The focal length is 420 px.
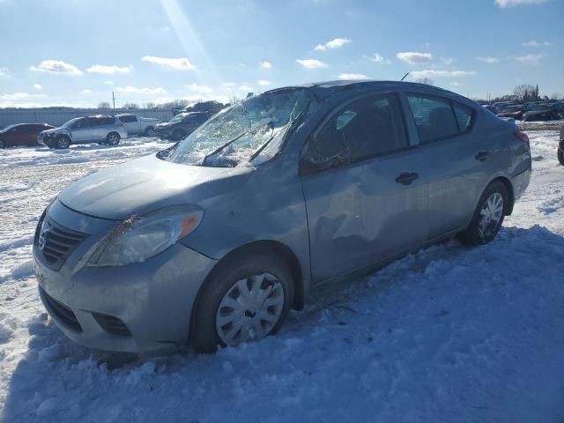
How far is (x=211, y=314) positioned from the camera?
252 centimetres

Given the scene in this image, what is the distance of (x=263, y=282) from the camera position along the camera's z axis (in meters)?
2.72

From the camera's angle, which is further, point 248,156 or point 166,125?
point 166,125

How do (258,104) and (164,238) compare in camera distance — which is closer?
(164,238)

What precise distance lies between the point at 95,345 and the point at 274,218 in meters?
1.29

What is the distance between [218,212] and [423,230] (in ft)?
6.40

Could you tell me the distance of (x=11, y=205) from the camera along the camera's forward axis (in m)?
7.49

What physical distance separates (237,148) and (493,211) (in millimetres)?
2848

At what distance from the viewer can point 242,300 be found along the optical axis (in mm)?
2643

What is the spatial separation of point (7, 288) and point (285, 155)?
290 cm

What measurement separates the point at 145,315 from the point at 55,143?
22733 millimetres

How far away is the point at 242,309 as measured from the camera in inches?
104

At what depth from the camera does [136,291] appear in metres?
2.30

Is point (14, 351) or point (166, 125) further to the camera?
point (166, 125)

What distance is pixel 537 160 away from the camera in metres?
10.6

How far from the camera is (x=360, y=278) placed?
3758mm

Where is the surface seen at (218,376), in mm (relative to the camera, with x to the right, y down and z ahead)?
(-370, 958, 2443)

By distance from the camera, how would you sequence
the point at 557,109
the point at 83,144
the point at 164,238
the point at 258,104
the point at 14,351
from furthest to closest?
1. the point at 557,109
2. the point at 83,144
3. the point at 258,104
4. the point at 14,351
5. the point at 164,238

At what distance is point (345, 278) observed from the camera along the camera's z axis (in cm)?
322

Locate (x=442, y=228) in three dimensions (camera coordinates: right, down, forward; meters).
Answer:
(1.47, 0.16, 3.84)

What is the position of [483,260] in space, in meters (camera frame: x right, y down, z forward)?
(1.89, 0.46, 3.96)

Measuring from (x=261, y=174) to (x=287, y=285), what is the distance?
0.76 metres

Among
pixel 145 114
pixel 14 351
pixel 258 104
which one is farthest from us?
pixel 145 114
